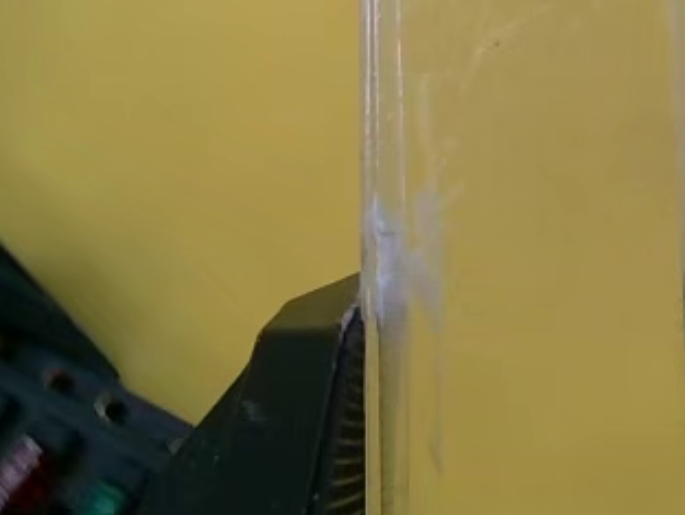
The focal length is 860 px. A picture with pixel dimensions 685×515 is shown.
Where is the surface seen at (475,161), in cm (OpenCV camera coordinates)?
(1.5, -1.1, 9.7)

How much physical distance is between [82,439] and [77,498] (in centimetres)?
1.1

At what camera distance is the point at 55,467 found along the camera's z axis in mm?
177

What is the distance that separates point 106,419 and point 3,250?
4.6 centimetres

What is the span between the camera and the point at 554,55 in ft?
0.322

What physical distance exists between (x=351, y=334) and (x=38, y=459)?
11.9cm

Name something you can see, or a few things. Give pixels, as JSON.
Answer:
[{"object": "clear cover", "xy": [548, 250]}]

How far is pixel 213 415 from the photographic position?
0.072 metres

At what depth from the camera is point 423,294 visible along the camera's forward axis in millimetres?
93

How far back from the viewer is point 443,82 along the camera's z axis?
0.101m

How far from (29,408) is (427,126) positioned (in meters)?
0.119

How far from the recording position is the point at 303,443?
6.6 cm

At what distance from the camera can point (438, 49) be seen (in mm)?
102

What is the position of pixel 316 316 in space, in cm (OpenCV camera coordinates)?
(-0.2, 0.6, 8.2)

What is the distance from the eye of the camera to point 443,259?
9.5 centimetres
